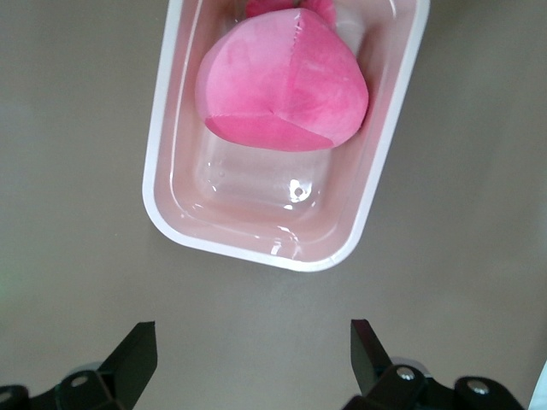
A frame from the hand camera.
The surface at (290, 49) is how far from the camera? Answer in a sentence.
The surface at (290, 49) appears at a camera distance of 31.3cm.

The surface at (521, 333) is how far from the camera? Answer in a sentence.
The surface at (521, 333) appears at a camera distance of 53.8cm.

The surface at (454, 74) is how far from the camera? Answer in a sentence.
The surface at (454, 74) appears at a camera distance of 44.8cm.

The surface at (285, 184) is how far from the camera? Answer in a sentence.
The surface at (285, 184) appears at a camera distance of 46.7cm.

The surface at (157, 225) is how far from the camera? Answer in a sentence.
The surface at (157, 225) appears at a camera distance of 34.6cm.

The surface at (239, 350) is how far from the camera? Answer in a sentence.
The surface at (239, 350) appears at a camera distance of 54.8cm.

